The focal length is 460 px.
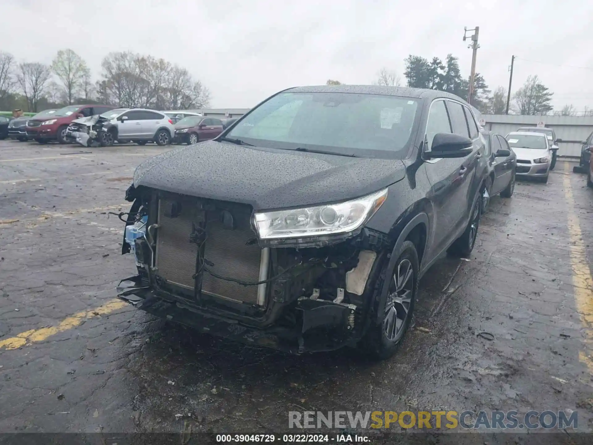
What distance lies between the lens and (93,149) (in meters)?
17.4

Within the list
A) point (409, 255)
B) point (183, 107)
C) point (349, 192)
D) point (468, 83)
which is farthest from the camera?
point (183, 107)

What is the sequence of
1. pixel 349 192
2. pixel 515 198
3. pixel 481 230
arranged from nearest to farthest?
pixel 349 192 → pixel 481 230 → pixel 515 198

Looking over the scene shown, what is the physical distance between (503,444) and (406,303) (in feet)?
3.78

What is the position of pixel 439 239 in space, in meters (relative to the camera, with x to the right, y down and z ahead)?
(1.27, 0.15, 4.12)

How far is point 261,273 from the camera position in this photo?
2.75 meters

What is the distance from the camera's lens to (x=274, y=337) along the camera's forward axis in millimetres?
2742

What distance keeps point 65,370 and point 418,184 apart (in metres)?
2.72

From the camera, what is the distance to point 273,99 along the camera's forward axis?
15.1 ft

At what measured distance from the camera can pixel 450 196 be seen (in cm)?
422

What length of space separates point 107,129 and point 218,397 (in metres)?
17.8

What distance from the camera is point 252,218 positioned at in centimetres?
261

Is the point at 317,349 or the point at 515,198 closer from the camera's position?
the point at 317,349

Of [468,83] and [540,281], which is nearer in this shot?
[540,281]

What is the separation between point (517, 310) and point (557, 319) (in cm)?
33

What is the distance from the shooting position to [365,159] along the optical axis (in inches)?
131

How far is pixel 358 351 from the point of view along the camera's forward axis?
314cm

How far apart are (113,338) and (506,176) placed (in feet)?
30.3

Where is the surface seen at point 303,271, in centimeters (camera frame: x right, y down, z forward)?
(4, 29, 272)

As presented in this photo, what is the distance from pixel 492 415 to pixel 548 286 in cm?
275

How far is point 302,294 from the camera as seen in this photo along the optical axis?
280 cm

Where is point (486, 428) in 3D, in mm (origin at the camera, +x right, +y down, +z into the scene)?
(1097, 1184, 2668)

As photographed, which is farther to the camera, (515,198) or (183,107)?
(183,107)
